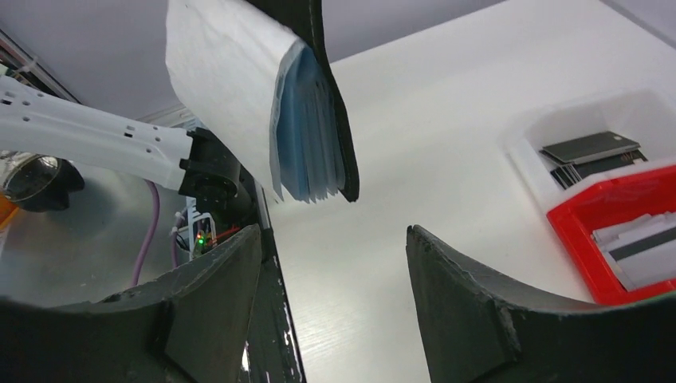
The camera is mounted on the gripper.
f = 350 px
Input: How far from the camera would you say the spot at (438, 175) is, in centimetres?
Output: 50.6 centimetres
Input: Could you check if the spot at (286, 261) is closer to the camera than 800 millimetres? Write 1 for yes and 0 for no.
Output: 1
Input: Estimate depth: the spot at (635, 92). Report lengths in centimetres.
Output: 43.1 centimetres
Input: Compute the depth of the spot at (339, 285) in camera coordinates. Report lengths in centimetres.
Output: 44.9 centimetres
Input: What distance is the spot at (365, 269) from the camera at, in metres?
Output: 0.453 metres
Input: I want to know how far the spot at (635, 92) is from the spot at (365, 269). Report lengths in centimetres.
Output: 40.9 centimetres
